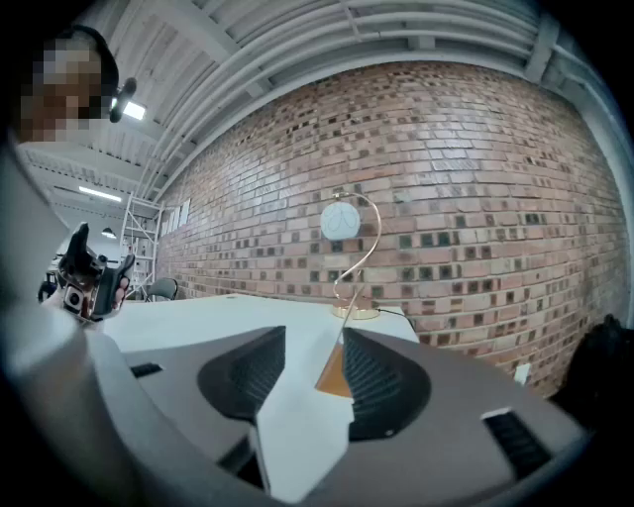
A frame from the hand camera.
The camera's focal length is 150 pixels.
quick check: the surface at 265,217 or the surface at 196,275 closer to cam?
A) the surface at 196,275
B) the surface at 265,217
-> B)
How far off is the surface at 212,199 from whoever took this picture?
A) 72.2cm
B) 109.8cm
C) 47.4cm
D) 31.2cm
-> B)
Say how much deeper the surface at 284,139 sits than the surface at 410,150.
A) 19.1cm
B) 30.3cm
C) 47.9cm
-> B)
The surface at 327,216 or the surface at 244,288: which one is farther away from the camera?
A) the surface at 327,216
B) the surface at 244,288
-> B)
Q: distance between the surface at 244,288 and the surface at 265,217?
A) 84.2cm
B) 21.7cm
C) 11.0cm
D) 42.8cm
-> D)
